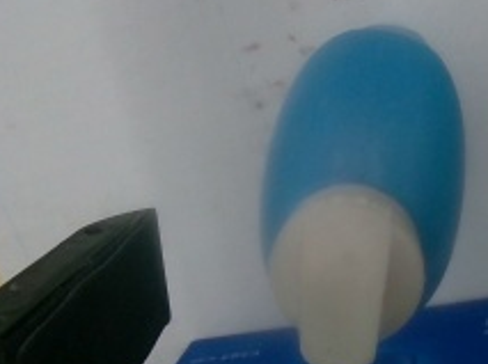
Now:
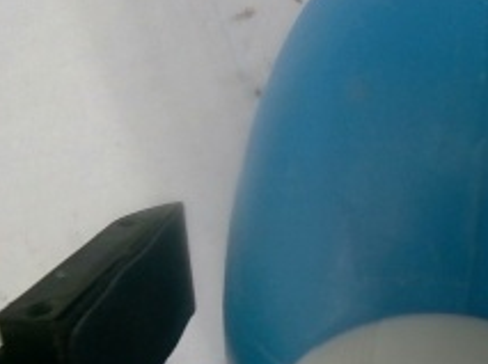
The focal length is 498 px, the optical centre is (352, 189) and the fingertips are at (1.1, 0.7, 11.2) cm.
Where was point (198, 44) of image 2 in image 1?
[215, 67]
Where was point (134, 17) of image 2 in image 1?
[167, 45]
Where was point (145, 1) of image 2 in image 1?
[176, 33]
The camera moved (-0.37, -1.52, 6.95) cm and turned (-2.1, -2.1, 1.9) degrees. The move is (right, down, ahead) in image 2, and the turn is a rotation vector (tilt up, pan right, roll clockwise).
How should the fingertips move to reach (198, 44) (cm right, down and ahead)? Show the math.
Match in image 1: (215, 67)
Lens distortion: small
Corrected for the turn = (215, 67) rotated by (2.1, 2.1, -1.9) degrees = (229, 53)
Parallax in x = 229 - 198 = 31 px
Pixels from centre = 229 - 352 = -123 px
Depth = (focal length · move right - pixels from centre · move ahead) / parallax = (498 · (-0.37) - (-123) · 6.95) / 31 = (-184.26 - (-854.85)) / 31 = 670.59 / 31 = 21.6 cm
Right of the camera = (x - centre x) · depth / focal length = (198 - 352) · 21.6 / 498 = -6.7 cm
Down from the camera = (y - centre y) · depth / focal length = (44 - 189) · 21.6 / 498 = -6.3 cm
From the fingertips = (right, down, depth) - fingertips = (-6.7, -6.3, 21.6) - (1.1, 0.7, 11.2) = (-7.8, -7.0, 10.4) cm
Would the fingertips close on that exact spot? no
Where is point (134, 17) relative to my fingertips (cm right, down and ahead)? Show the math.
Match in image 1: (167, 45)
Lens distortion: small
Corrected for the turn = (167, 45) rotated by (2.1, 2.1, -1.9) degrees = (181, 33)
Parallax in x = 181 - 134 = 47 px
Pixels from centre = 181 - 352 = -171 px
Depth = (focal length · move right - pixels from centre · move ahead) / parallax = (498 · (-0.37) - (-171) · 6.95) / 47 = (-184.26 - (-1188.45)) / 47 = 1004.19 / 47 = 21.4 cm
Right of the camera = (x - centre x) · depth / focal length = (134 - 352) · 21.4 / 498 = -9.4 cm
Down from the camera = (y - centre y) · depth / focal length = (17 - 189) · 21.4 / 498 = -7.4 cm
From the fingertips = (right, down, depth) - fingertips = (-9.4, -7.4, 21.4) - (1.1, 0.7, 11.2) = (-10.5, -8.1, 10.2) cm
Would the fingertips close on that exact spot? no
